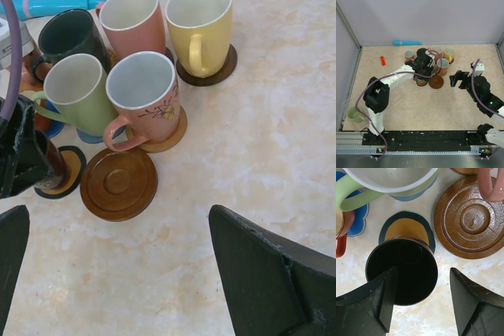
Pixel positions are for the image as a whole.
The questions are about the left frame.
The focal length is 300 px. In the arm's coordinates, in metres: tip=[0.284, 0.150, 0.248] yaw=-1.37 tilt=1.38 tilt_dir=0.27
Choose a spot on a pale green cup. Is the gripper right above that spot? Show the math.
Pale green cup: at (78, 88)
Going straight down, the gripper lands at: (184, 281)
Gap right in the picture: about -0.114 m
Gap up in the picture: about 0.250 m
Picture right, in the arm's axes = (cos(yaw), sin(yaw)) = (cos(-1.37), sin(-1.37)) = (0.199, -0.980)
Picture up, in the arm's axes = (-sin(yaw), cos(yaw)) = (0.980, 0.199)
Move = gap right * picture right + gap up * picture up = -0.114 * (0.199, -0.980) + 0.250 * (0.980, 0.199) = (0.222, 0.161) m
New position = tip + move = (0.284, 0.150) + (0.222, 0.161) = (0.506, 0.311) m
Distance to move = sqrt(0.222^2 + 0.161^2) = 0.274 m
Lined up (within 0.02 m)? 0.274 >= 0.02, so no
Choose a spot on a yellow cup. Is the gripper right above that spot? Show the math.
Yellow cup: at (199, 28)
Going straight down, the gripper lands at: (184, 281)
Gap right in the picture: about 0.057 m
Gap up in the picture: about 0.260 m
Picture right, in the arm's axes = (cos(yaw), sin(yaw)) = (cos(-1.37), sin(-1.37)) = (0.199, -0.980)
Picture up, in the arm's axes = (-sin(yaw), cos(yaw)) = (0.980, 0.199)
Move = gap right * picture right + gap up * picture up = 0.057 * (0.199, -0.980) + 0.260 * (0.980, 0.199) = (0.266, -0.004) m
New position = tip + move = (0.284, 0.150) + (0.266, -0.004) = (0.550, 0.146) m
Distance to move = sqrt(0.266^2 + (-0.004)^2) = 0.266 m
Lined up (within 0.02 m)? 0.266 >= 0.02, so no
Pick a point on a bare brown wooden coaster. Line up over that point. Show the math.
Bare brown wooden coaster: at (119, 183)
Going straight down, the gripper lands at: (184, 281)
Gap right in the picture: about -0.077 m
Gap up in the picture: about 0.129 m
Picture right, in the arm's axes = (cos(yaw), sin(yaw)) = (cos(-1.37), sin(-1.37)) = (0.199, -0.980)
Picture up, in the arm's axes = (-sin(yaw), cos(yaw)) = (0.980, 0.199)
Move = gap right * picture right + gap up * picture up = -0.077 * (0.199, -0.980) + 0.129 * (0.980, 0.199) = (0.111, 0.101) m
New position = tip + move = (0.284, 0.150) + (0.111, 0.101) = (0.395, 0.251) m
Distance to move = sqrt(0.111^2 + 0.101^2) = 0.150 m
Lined up before moving (within 0.02 m)? 0.150 >= 0.02, so no
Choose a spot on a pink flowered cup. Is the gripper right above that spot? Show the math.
Pink flowered cup: at (145, 88)
Going straight down, the gripper lands at: (184, 281)
Gap right in the picture: about -0.020 m
Gap up in the picture: about 0.231 m
Picture right, in the arm's axes = (cos(yaw), sin(yaw)) = (cos(-1.37), sin(-1.37)) = (0.199, -0.980)
Picture up, in the arm's axes = (-sin(yaw), cos(yaw)) = (0.980, 0.199)
Move = gap right * picture right + gap up * picture up = -0.020 * (0.199, -0.980) + 0.231 * (0.980, 0.199) = (0.222, 0.066) m
New position = tip + move = (0.284, 0.150) + (0.222, 0.066) = (0.506, 0.216) m
Distance to move = sqrt(0.222^2 + 0.066^2) = 0.232 m
Lined up (within 0.02 m)? 0.232 >= 0.02, so no
